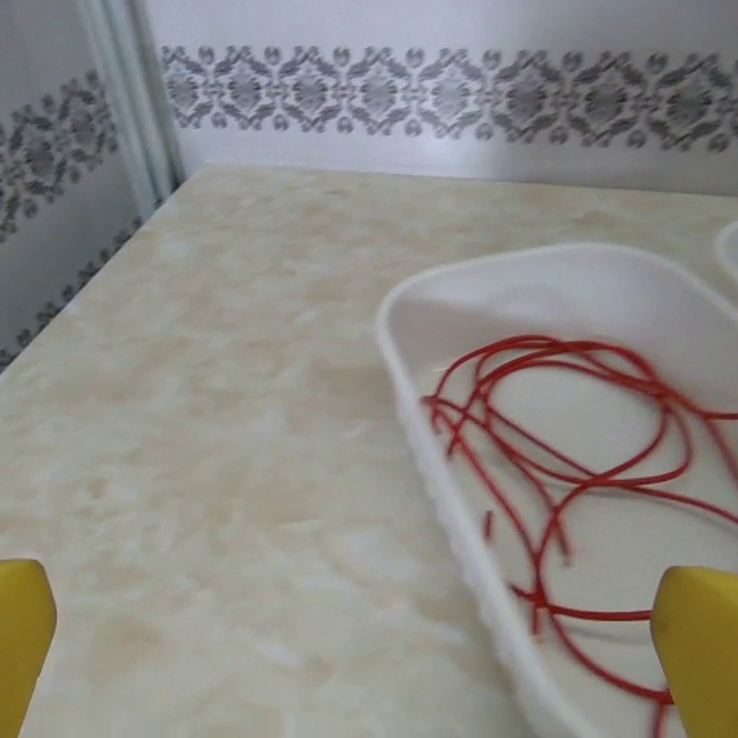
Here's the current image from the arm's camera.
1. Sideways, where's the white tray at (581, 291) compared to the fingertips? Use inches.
I'd say 5.0 in right.
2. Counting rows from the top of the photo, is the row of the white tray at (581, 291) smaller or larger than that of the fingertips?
The row number is smaller for the white tray at (581, 291).
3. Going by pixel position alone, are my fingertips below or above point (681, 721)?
The fingertips appear above point (681, 721) in the image.
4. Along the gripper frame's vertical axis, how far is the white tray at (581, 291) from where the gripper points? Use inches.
It's 1.3 in down in the gripper's frame.
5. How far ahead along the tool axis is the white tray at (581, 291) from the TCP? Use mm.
Estimated 254 mm.
